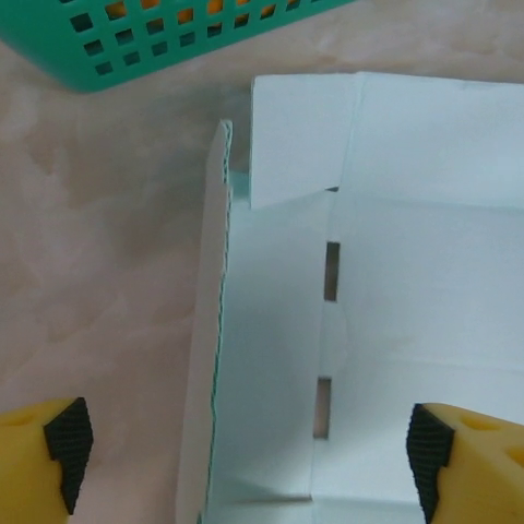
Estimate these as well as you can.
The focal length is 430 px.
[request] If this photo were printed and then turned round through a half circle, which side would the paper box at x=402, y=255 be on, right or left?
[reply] left
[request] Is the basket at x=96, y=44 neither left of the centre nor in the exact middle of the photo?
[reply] no
